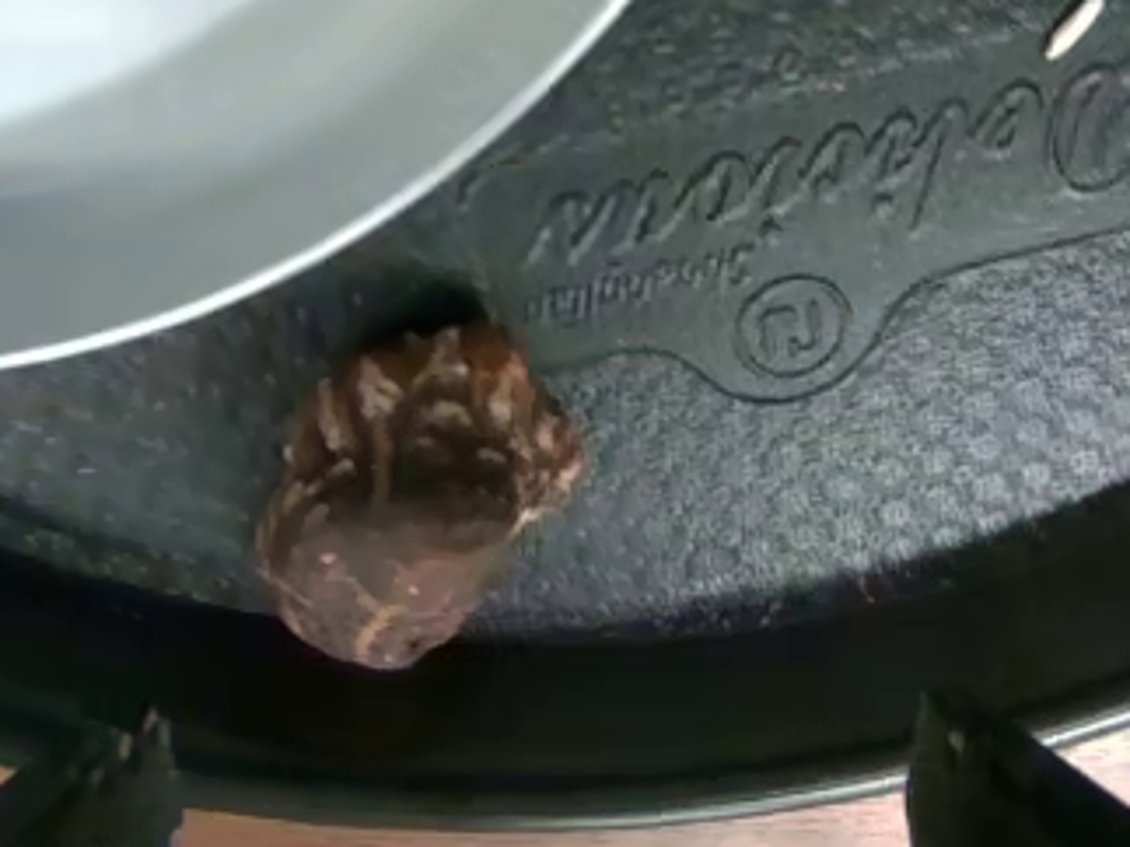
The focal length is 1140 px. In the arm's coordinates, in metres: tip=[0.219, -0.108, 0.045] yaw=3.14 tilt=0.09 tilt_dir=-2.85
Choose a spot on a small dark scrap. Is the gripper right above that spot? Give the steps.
Small dark scrap: pixel (435, 446)
Where the gripper would land: (518, 530)
Offset right in the picture ≈ -0.009 m
Offset up in the picture ≈ 0.008 m
Picture right, in the arm's axes = (cos(yaw), sin(yaw)) = (cos(3.14), sin(3.14)) = (-1.000, 0.002)
Picture up, in the arm's axes = (-sin(yaw), cos(yaw)) = (-0.002, -1.000)
Move = offset right × picture right + offset up × picture up = -0.009 × (-1.000, 0.002) + 0.008 × (-0.002, -1.000) = (0.009, -0.008) m
Target = tip + move = (0.219, -0.108) + (0.009, -0.008) = (0.228, -0.116) m
Distance to move = √(0.009² + (-0.008)²) = 0.012 m
Lined up (within 0.02 m)? 0.012 < 0.02, so yes
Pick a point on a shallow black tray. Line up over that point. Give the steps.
Shallow black tray: pixel (1089, 358)
Where the gripper would land: (518, 530)
Offset right in the picture ≈ 0.075 m
Offset up in the picture ≈ 0.009 m
Picture right, in the arm's axes = (cos(yaw), sin(yaw)) = (cos(3.14), sin(3.14)) = (-1.000, 0.002)
Picture up, in the arm's axes = (-sin(yaw), cos(yaw)) = (-0.002, -1.000)
Move = offset right × picture right + offset up × picture up = 0.075 × (-1.000, 0.002) + 0.009 × (-0.002, -1.000) = (-0.075, -0.009) m
Target = tip + move = (0.219, -0.108) + (-0.075, -0.009) = (0.144, -0.117) m
Distance to move = √((-0.075)² + (-0.009)²) = 0.076 m
Lined up before moving (within 0.02 m)? 0.076 ≥ 0.02, so no
